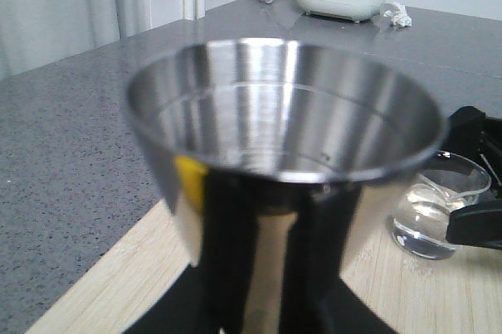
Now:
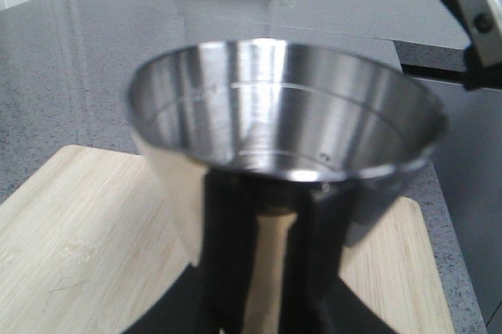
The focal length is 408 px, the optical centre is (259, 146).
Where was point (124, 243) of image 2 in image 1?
hidden
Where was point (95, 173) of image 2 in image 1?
hidden
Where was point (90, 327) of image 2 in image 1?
hidden
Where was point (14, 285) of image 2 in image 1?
hidden
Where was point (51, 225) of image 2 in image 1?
hidden
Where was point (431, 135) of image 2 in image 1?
on the gripper
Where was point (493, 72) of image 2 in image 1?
moved
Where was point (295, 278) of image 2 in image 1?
on the gripper
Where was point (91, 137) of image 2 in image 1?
hidden
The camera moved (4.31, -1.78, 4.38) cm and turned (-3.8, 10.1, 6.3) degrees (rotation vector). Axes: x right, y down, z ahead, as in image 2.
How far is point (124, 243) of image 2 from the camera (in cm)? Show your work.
In image 1: hidden, so can't triangulate
Estimated depth ≈ 24.7 cm
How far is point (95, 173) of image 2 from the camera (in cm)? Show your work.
In image 1: hidden, so can't triangulate
Estimated depth ≈ 30.0 cm
